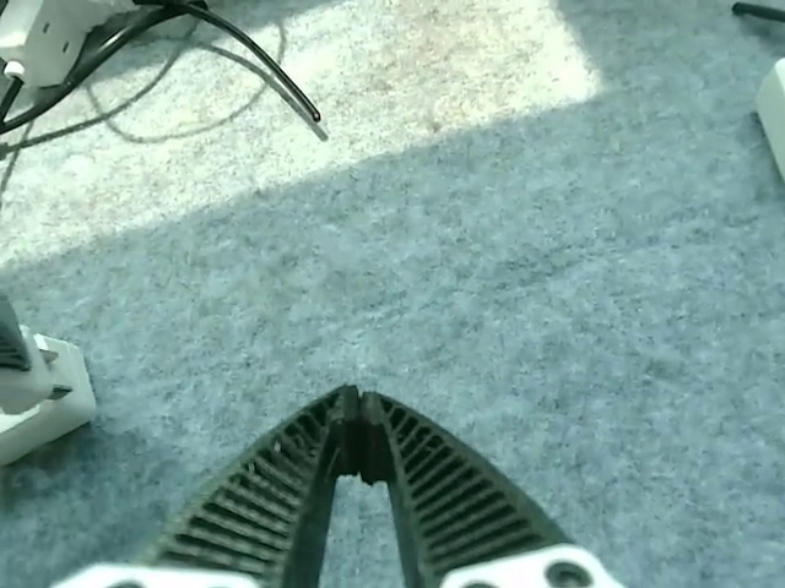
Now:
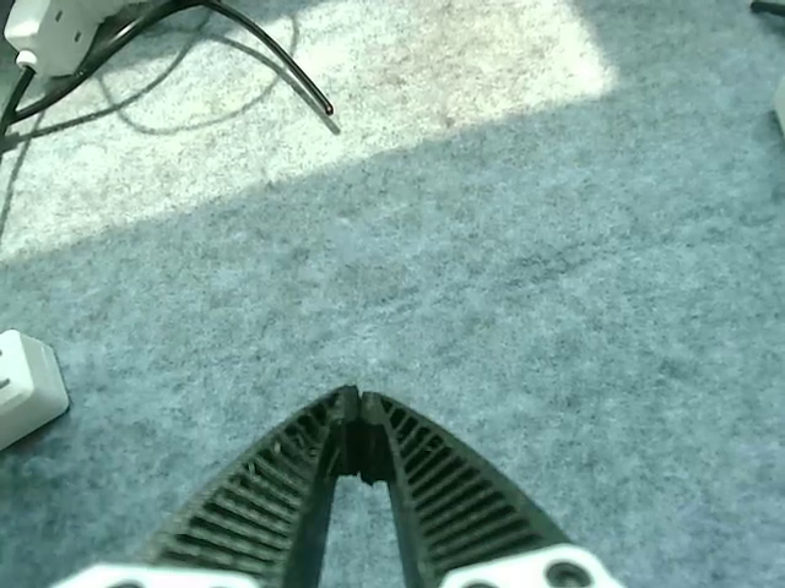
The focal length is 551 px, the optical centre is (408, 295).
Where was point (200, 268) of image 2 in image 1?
[189, 276]
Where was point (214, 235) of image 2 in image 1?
[203, 244]
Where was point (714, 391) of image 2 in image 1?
[700, 390]
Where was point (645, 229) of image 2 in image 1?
[630, 231]
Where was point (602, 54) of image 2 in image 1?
[587, 58]
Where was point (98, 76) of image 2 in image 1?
[86, 85]
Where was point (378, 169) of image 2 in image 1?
[365, 175]
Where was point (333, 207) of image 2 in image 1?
[321, 214]
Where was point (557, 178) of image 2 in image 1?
[543, 181]
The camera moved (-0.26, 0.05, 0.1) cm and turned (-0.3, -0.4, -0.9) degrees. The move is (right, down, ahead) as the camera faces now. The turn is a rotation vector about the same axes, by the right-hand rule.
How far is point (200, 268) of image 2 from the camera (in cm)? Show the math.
Match in image 1: (189, 276)
Lens distortion: small
With the camera's turn undone = (189, 276) rotated by (0.3, 0.4, 0.9) degrees = (194, 270)
Shift in x = 194 - 200 = -6 px, too small to triangulate
Estimated depth ≈ 20.9 cm
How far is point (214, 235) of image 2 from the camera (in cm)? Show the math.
Match in image 1: (203, 244)
Lens distortion: small
With the camera's turn undone = (203, 244) rotated by (0.3, 0.4, 0.9) degrees = (208, 238)
Shift in x = 208 - 214 = -6 px, too small to triangulate
Estimated depth ≈ 21.4 cm
